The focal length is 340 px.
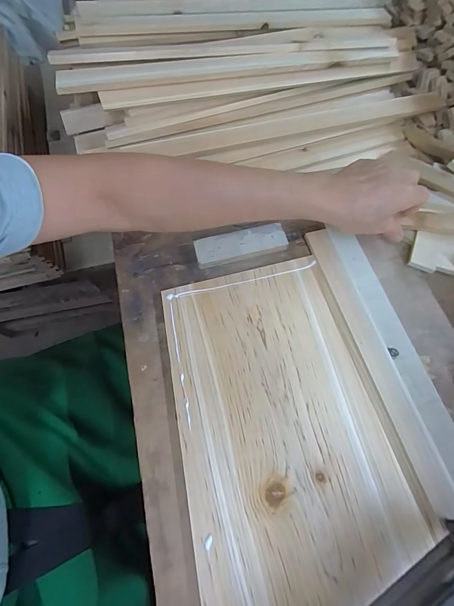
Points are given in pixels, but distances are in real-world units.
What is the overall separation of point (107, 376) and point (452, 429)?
38.1 cm

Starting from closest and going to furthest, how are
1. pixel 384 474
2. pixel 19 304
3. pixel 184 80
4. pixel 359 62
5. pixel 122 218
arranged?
1. pixel 122 218
2. pixel 384 474
3. pixel 184 80
4. pixel 359 62
5. pixel 19 304

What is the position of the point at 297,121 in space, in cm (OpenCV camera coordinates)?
(9.3, -24.0, 40.3)

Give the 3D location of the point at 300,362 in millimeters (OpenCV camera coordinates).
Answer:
(76, 54, 355)

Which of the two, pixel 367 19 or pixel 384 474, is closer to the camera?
pixel 384 474

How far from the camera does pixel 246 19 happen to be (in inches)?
16.37

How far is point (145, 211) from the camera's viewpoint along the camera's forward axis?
0.928ft

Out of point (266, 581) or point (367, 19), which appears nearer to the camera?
point (266, 581)

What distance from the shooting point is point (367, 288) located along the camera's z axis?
14.50 inches

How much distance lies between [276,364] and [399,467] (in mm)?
138

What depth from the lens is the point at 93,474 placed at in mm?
427

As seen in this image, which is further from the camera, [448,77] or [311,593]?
[448,77]

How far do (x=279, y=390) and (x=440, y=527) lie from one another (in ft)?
0.55

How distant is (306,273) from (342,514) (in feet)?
0.72

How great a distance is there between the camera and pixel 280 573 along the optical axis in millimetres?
311

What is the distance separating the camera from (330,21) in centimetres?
43.4

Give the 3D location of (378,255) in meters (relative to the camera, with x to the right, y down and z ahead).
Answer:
(0.183, -0.062, 0.393)

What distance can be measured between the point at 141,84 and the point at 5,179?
0.23 metres

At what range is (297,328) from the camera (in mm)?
364

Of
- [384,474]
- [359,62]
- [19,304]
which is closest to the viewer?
[384,474]

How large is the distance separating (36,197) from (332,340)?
0.29m

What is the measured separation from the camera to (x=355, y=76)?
1.385 ft

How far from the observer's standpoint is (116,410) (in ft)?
1.45
